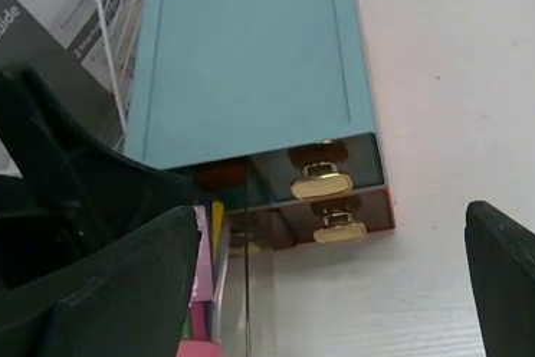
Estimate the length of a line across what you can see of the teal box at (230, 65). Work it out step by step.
Real size ≈ 16.0 cm
Endpoints: (133, 81), (362, 45)
Apparent size = √((362 − 133)² + (81 − 45)²) = 232 px
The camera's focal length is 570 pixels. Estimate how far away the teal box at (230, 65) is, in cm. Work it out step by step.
Distance from the camera = focal length × real size / apparent size = 570 × 16.0 / 232 = 39.3 cm
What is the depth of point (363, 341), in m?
0.419
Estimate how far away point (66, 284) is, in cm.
9.3
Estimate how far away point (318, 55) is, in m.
0.383
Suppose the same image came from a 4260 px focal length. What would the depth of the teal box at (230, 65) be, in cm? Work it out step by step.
Distance from the camera = focal length × real size / apparent size = 4260 × 16.0 / 232 = 293.8 cm
